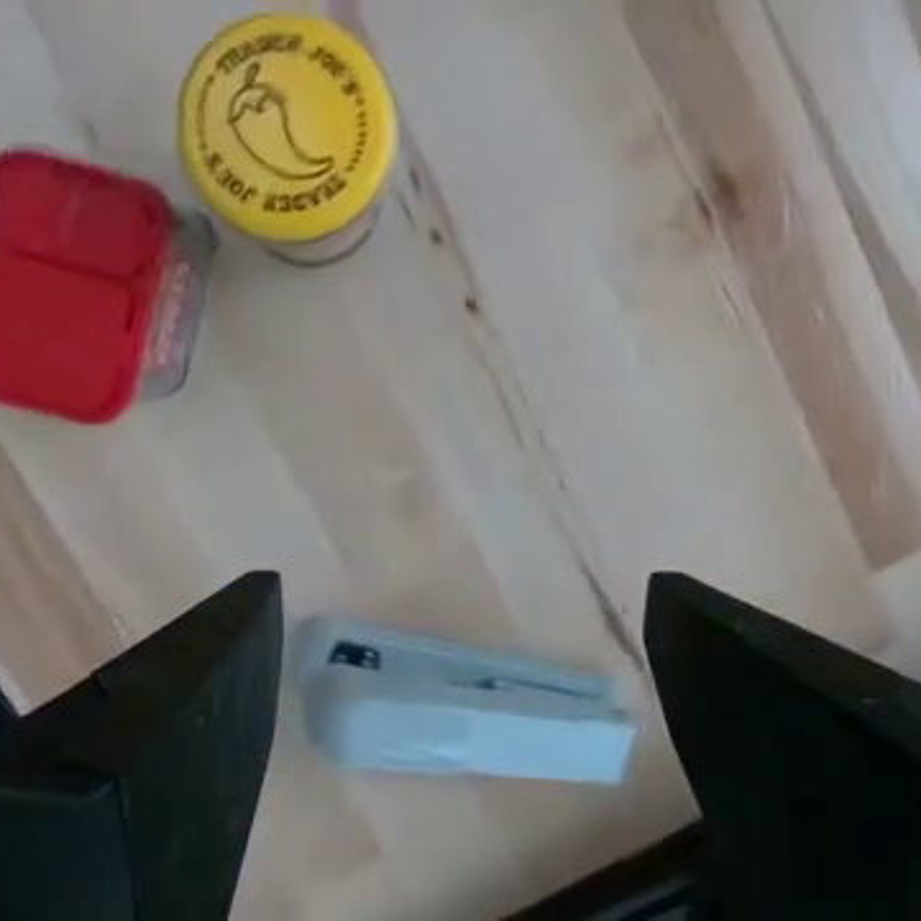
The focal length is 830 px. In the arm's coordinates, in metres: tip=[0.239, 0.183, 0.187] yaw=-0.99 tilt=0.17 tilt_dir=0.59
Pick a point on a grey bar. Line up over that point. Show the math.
Grey bar: at (472, 712)
Spot straight below the gripper: (423, 414)
Offset right in the picture ≈ 0.017 m
Offset up in the picture ≈ -0.097 m
Picture right, in the arm's axes = (cos(yaw), sin(yaw)) = (cos(-0.99), sin(-0.99)) = (0.549, -0.836)
Picture up, in the arm's axes = (-sin(yaw), cos(yaw)) = (0.836, 0.549)
Move = offset right × picture right + offset up × picture up = 0.017 × (0.549, -0.836) + (-0.097) × (0.836, 0.549) = (-0.072, -0.067) m
Target = tip + move = (0.239, 0.183) + (-0.072, -0.067) = (0.167, 0.116) m
Length of the move = √((-0.072)² + (-0.067)²) = 0.098 m
Lined up to begin with (within 0.02 m)? 0.098 ≥ 0.02, so no
